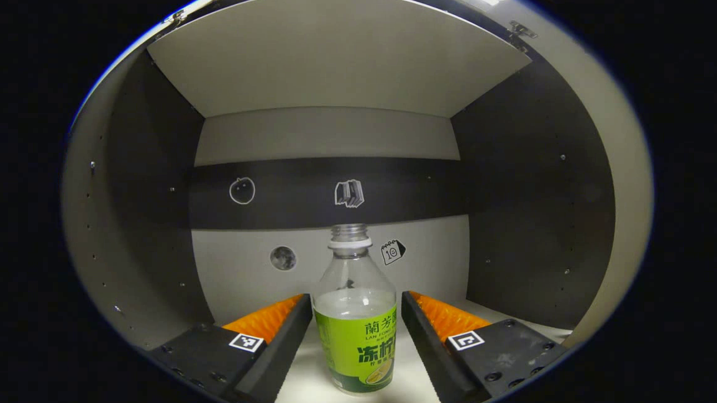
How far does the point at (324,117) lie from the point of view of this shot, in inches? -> The camera is 12.0 in from the point at (324,117).
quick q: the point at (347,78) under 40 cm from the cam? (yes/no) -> yes
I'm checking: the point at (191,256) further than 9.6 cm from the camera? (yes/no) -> yes
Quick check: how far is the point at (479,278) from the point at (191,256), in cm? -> Somewhere around 51.1 cm.
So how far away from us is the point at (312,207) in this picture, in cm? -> It's roughly 28.3 cm from the lens.
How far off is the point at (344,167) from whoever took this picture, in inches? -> Around 11.8 in.
